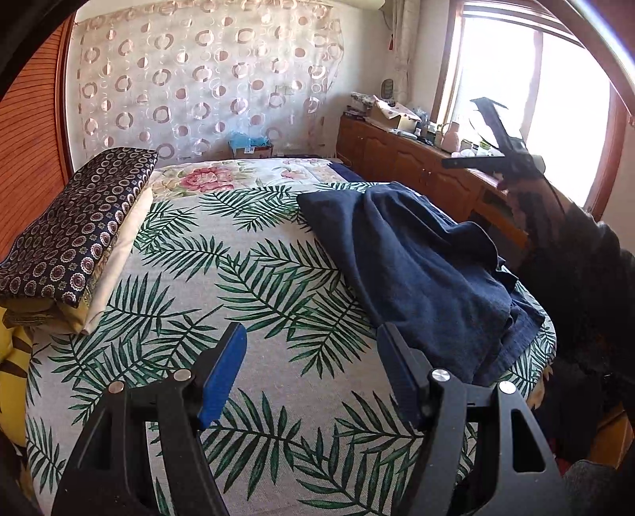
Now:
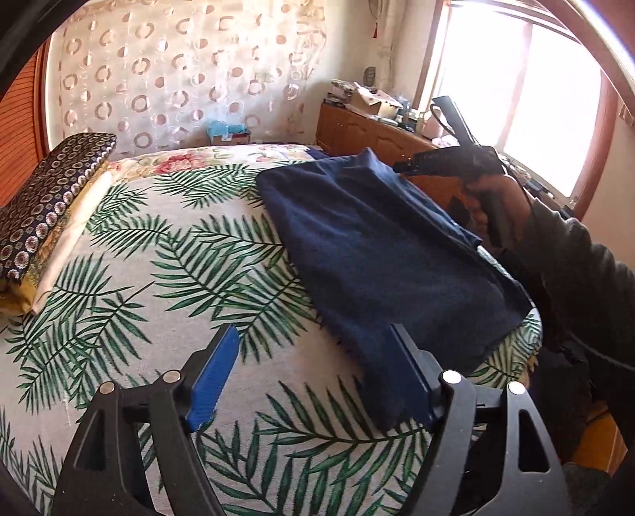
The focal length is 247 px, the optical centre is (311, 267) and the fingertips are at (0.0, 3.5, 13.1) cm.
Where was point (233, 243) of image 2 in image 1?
[294, 269]
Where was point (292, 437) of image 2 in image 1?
[365, 436]
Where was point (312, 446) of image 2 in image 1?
[381, 443]
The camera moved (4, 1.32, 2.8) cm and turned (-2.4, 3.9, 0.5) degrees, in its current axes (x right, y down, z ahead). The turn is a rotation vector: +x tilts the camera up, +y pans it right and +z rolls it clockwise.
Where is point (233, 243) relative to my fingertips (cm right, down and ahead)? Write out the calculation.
Match in image 1: (294, 269)
Lens distortion: too large to triangulate
Depth ≈ 22.6 cm
Right of the camera ≈ -7.4 cm
Down from the camera ≈ -2.2 cm
From the fingertips = (right, down, depth) - fingertips = (-7.4, -2.2, 22.6) - (0.0, 3.5, 13.1) = (-7.4, -5.7, 9.5) cm
Between the fingers? no
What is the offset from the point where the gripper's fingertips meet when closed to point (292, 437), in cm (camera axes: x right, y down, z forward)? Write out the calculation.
Match in image 1: (365, 436)
Lens distortion: too large to triangulate
Depth ≈ 11.8 cm
Right of the camera ≈ -1.1 cm
Down from the camera ≈ 9.9 cm
From the fingertips = (right, down, depth) - fingertips = (-1.1, 9.9, 11.8) - (0.0, 3.5, 13.1) = (-1.1, 6.4, -1.3) cm
Between the fingers? no
